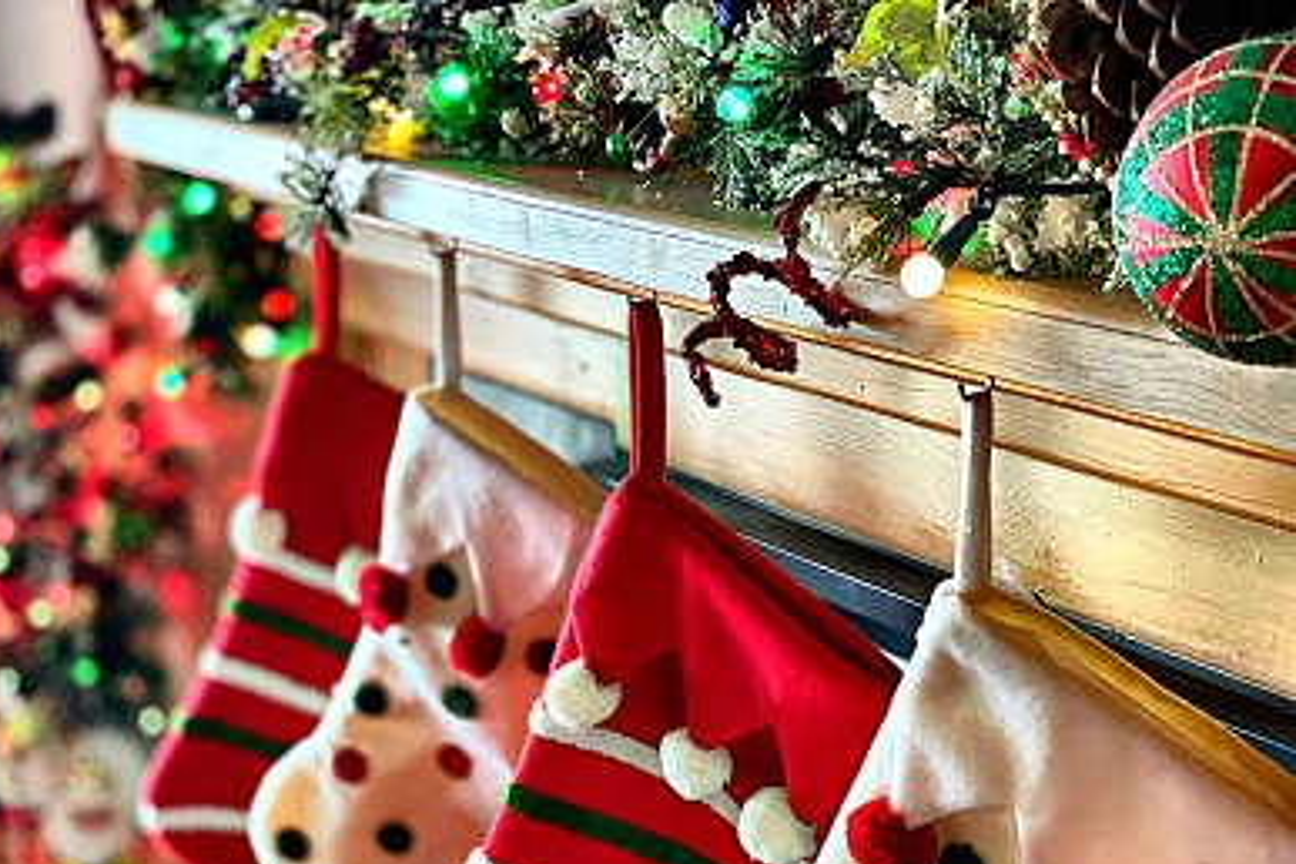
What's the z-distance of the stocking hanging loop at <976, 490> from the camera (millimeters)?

1172mm

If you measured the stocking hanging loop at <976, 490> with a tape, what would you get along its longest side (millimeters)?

80mm

